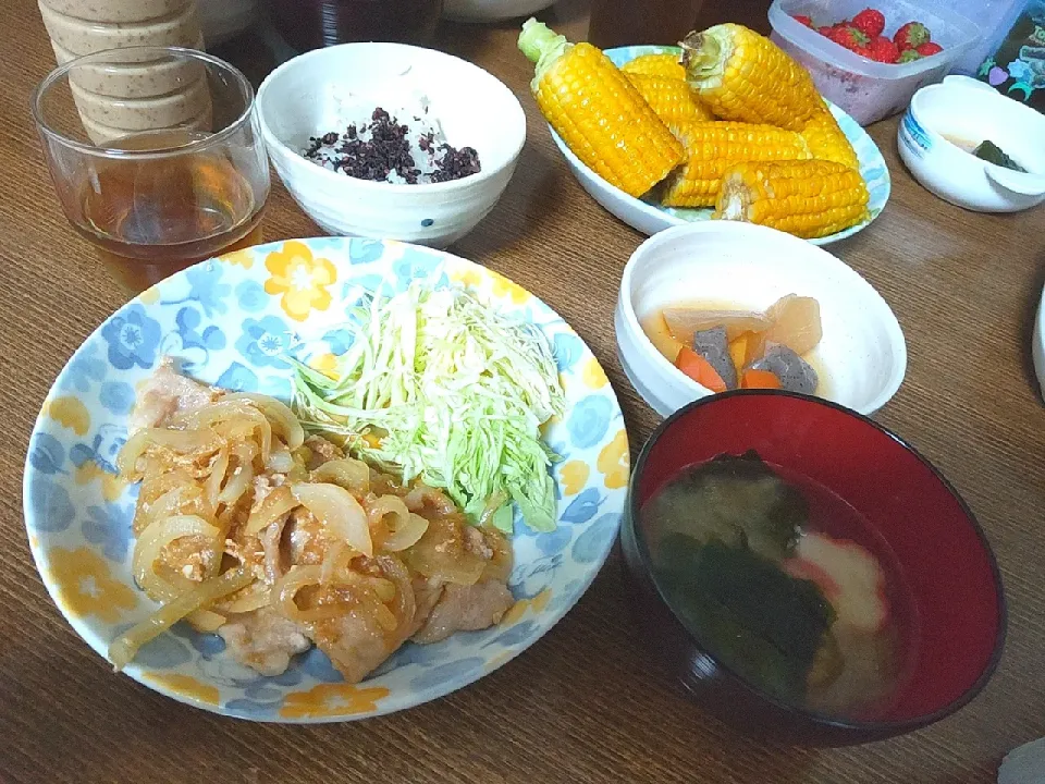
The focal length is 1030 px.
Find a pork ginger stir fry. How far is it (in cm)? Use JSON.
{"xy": [292, 538], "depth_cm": 36.6}
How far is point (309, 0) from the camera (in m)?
0.532
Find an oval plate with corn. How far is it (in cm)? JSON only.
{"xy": [705, 134], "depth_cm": 53.4}
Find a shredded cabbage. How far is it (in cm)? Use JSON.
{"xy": [445, 401], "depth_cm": 43.5}
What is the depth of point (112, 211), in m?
0.429
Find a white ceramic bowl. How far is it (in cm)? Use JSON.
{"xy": [755, 286], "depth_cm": 49.6}
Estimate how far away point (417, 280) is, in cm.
44.6
